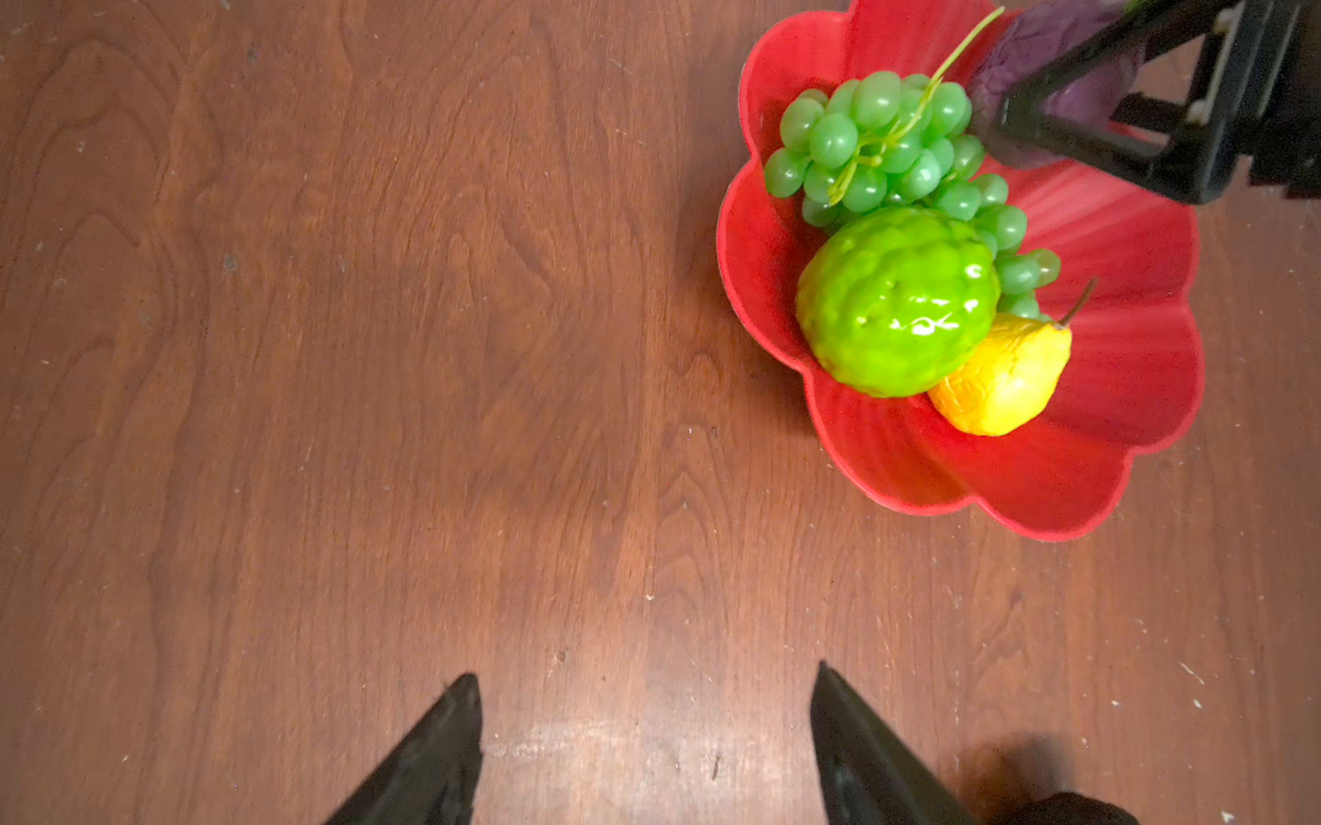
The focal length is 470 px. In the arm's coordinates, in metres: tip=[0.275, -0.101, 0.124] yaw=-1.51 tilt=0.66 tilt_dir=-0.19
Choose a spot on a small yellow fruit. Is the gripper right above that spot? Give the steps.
Small yellow fruit: pixel (997, 390)
Where the gripper would land: (597, 595)
Gap right in the picture ≈ 0.177 m
Gap up in the picture ≈ 0.084 m
Picture right, in the arm's axes = (cos(yaw), sin(yaw)) = (cos(-1.51), sin(-1.51)) = (0.061, -0.998)
Picture up, in the arm's axes = (-sin(yaw), cos(yaw)) = (0.998, 0.061)
Move = gap right × picture right + gap up × picture up = 0.177 × (0.061, -0.998) + 0.084 × (0.998, 0.061) = (0.095, -0.172) m
Goal = tip + move = (0.275, -0.101) + (0.095, -0.172) = (0.370, -0.273) m
Distance to move = √(0.095² + (-0.172)²) = 0.196 m
Lined up (within 0.02 m)? 0.196 ≥ 0.02, so no
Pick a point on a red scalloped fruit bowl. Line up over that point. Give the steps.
Red scalloped fruit bowl: pixel (1048, 476)
Where the gripper would land: (597, 595)
Gap right in the picture ≈ 0.205 m
Gap up in the picture ≈ 0.048 m
Picture right, in the arm's axes = (cos(yaw), sin(yaw)) = (cos(-1.51), sin(-1.51)) = (0.061, -0.998)
Picture up, in the arm's axes = (-sin(yaw), cos(yaw)) = (0.998, 0.061)
Move = gap right × picture right + gap up × picture up = 0.205 × (0.061, -0.998) + 0.048 × (0.998, 0.061) = (0.060, -0.202) m
Goal = tip + move = (0.275, -0.101) + (0.060, -0.202) = (0.335, -0.303) m
Distance to move = √(0.060² + (-0.202)²) = 0.211 m
Lined up before the move (within 0.02 m)? 0.211 ≥ 0.02, so no
